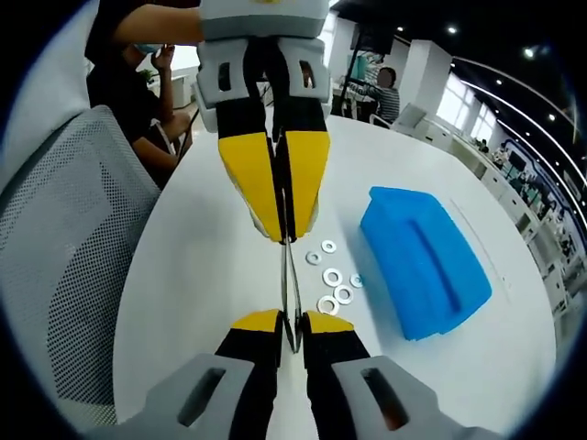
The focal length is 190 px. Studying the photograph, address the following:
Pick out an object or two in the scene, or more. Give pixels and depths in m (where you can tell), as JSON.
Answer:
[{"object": "grey mesh chair", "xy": [65, 247]}, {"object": "thin metal tweezers", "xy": [289, 275]}, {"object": "blue container", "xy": [422, 257], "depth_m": 0.211}]

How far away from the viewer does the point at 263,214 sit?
0.075 m

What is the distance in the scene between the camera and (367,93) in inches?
64.35

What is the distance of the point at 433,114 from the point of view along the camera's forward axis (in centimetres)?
301.4

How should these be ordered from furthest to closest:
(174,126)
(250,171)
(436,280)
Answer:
(174,126) → (436,280) → (250,171)

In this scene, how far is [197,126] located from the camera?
2.143 m

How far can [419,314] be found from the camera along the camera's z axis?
0.418 feet

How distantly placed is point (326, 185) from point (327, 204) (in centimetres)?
4.5

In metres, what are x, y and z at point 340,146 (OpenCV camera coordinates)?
(0.104, -0.176, 0.407)

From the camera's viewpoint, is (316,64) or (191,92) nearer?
(316,64)

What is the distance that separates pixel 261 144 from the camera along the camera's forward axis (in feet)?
0.244

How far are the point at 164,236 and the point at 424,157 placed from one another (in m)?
0.731

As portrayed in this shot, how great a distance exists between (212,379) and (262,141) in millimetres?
93

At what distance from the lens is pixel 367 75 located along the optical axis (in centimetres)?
131.0

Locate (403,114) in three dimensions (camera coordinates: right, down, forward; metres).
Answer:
(1.110, -1.126, 1.532)

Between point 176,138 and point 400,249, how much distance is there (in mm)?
934

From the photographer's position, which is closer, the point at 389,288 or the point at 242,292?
the point at 242,292

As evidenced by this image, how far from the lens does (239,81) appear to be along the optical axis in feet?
0.247
